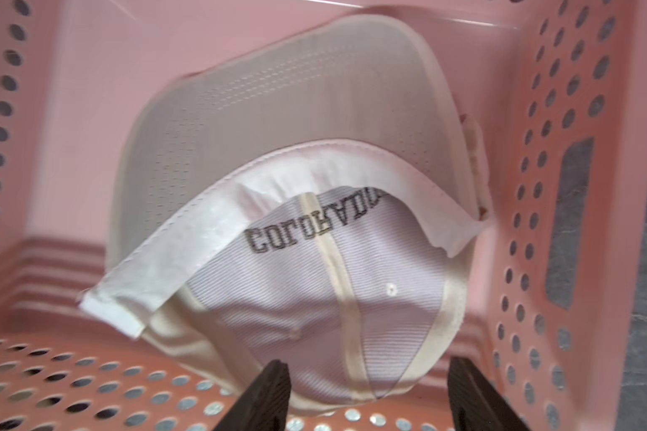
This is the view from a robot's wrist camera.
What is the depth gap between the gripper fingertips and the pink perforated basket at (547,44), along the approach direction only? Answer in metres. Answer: 0.115 metres.
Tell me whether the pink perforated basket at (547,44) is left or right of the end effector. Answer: Right.
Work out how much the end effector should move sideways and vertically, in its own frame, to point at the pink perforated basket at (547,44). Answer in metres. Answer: Right by 0.098 metres and up by 0.097 metres.
